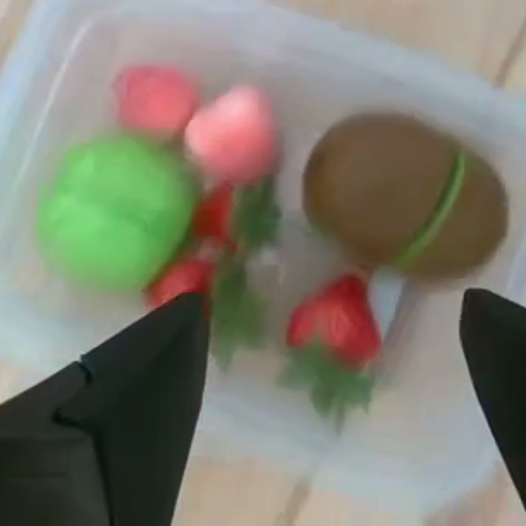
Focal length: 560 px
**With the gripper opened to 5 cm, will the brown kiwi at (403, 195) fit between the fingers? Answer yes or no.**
No

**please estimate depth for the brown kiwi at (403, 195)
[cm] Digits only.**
15.8

